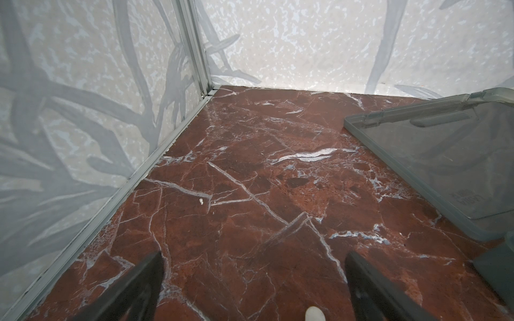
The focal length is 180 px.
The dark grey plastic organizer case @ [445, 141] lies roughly 32.5 cm from the fingertips.
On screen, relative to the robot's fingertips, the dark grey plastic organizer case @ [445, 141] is higher.
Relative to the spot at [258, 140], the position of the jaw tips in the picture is lower.
